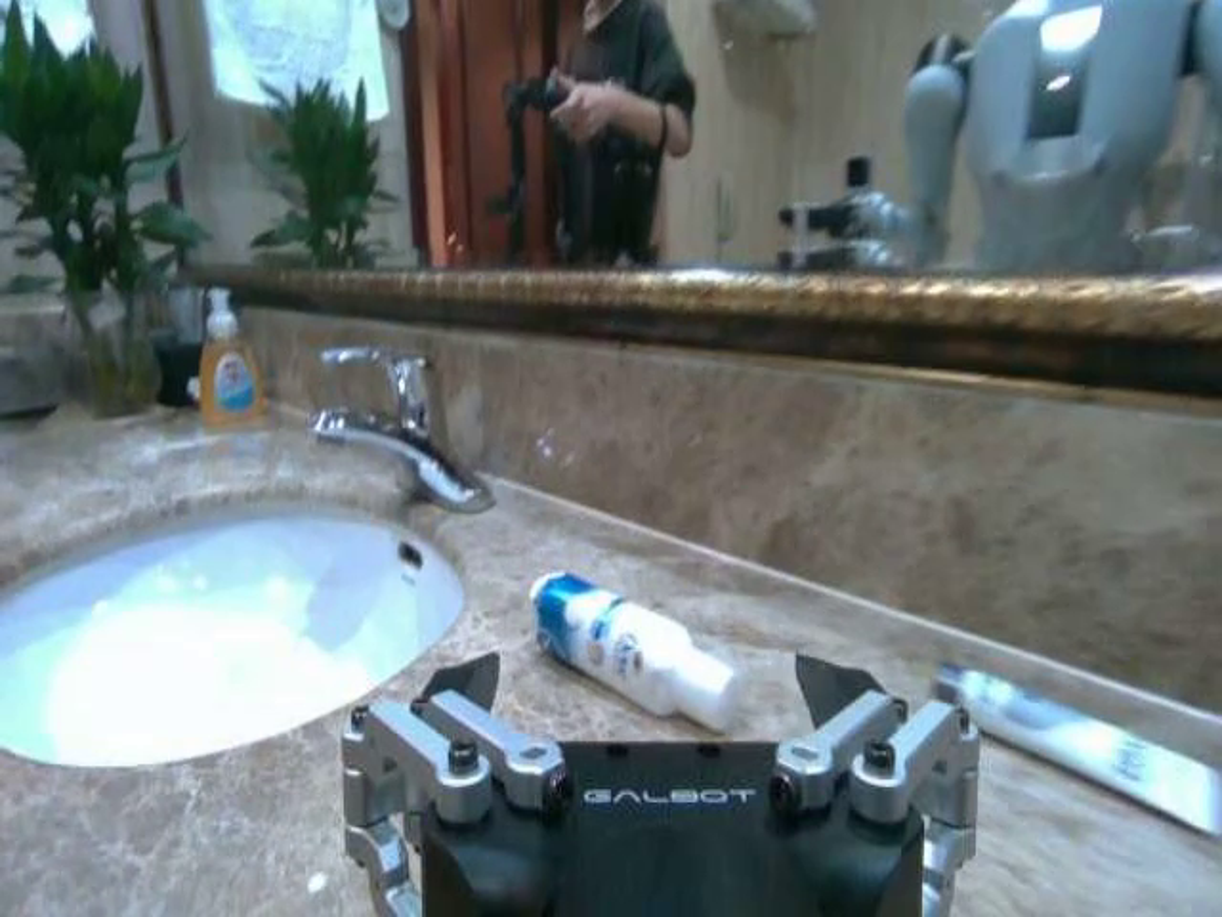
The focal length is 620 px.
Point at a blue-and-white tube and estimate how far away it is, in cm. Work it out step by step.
Position in the image: (631, 648)
Opposite edges: (531, 591), (737, 709)
Apparent span = √((737 - 531)² + (709 - 591)²) = 237 px
Physical span ≈ 14.3 cm
Depth = focal length · physical span / apparent span = 620 · 14.3 / 237 = 37.4 cm
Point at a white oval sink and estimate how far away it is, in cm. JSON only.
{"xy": [193, 652], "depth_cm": 48.1}
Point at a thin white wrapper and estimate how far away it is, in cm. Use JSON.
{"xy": [1079, 734], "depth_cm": 30.2}
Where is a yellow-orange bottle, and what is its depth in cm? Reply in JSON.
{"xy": [228, 365], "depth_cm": 100.1}
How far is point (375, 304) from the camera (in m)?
0.884
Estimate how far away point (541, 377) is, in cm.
65.6
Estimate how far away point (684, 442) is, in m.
0.541
